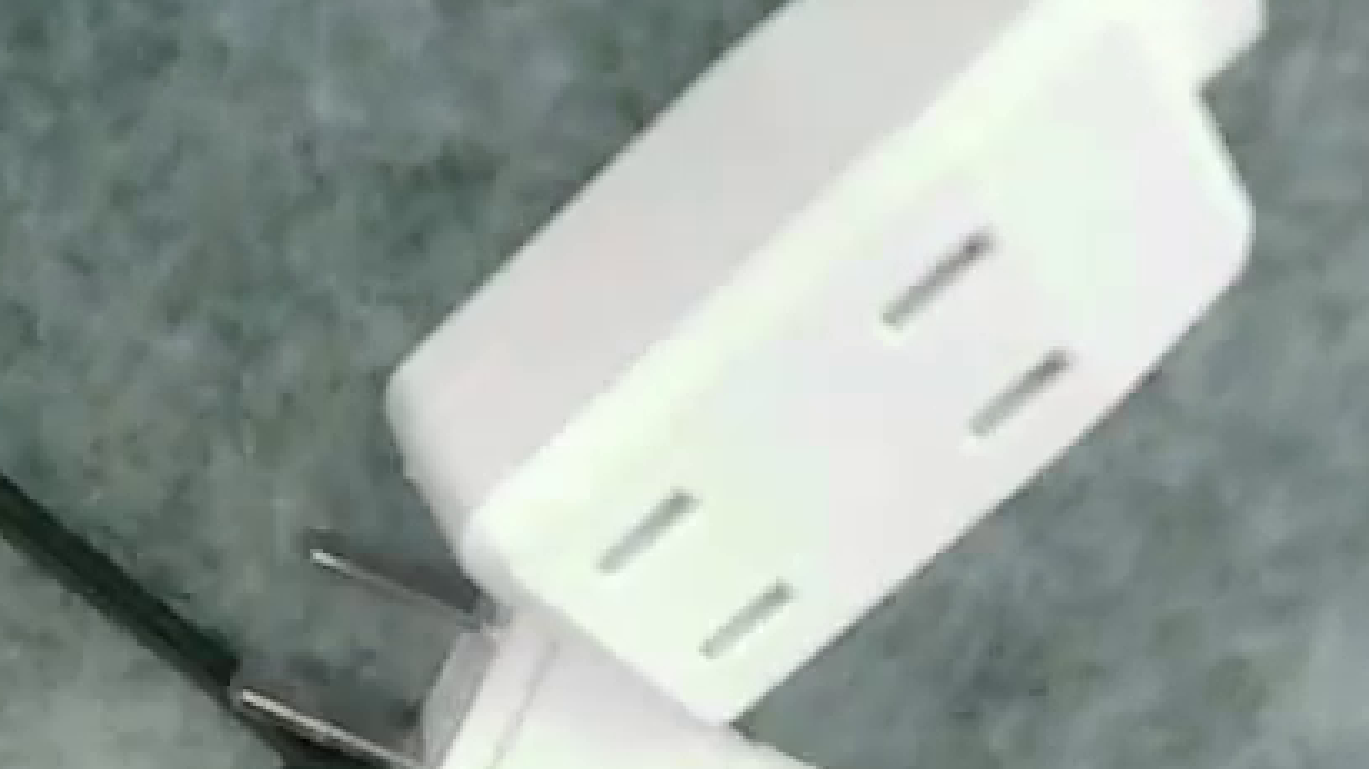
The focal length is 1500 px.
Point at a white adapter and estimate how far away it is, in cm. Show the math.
Location: (911, 238)
Edges: (698, 80), (1040, 471)
Span in the image = √((1040 - 698)² + (471 - 80)²) = 519 px
Actual span ≈ 3.2 cm
Distance = focal length × actual span / span in the image = 1500 × 3.2 / 519 = 9.2 cm
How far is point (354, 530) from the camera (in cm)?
11.9
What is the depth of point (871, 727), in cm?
13.0
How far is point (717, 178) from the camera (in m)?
0.090
